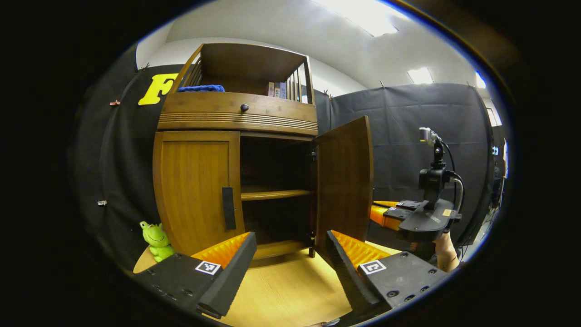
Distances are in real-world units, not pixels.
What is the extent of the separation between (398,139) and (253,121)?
1.103 m

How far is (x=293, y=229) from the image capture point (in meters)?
0.745

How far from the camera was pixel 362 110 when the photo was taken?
1176 mm

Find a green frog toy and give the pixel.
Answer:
(156, 240)

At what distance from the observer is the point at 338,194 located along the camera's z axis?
0.386 metres

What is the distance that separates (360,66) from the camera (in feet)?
6.273

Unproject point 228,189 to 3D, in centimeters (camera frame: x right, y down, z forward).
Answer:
(-16.9, 7.4, 37.8)

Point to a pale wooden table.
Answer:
(281,290)

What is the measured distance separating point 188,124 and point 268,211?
0.704 m

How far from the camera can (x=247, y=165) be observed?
74.8 centimetres

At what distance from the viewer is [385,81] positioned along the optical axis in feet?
7.067

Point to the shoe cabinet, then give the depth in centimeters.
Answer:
(235, 118), 41.8 centimeters

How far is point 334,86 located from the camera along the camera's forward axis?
202.4cm

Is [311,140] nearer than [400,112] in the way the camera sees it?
Yes

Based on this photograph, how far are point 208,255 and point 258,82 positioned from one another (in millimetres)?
1050

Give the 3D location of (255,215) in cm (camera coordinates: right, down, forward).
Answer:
(-20.4, 34.1, 81.7)

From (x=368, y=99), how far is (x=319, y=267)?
152.0cm

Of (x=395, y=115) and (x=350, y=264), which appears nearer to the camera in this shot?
(x=350, y=264)

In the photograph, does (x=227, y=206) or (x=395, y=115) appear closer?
(x=227, y=206)

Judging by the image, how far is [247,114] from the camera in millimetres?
436
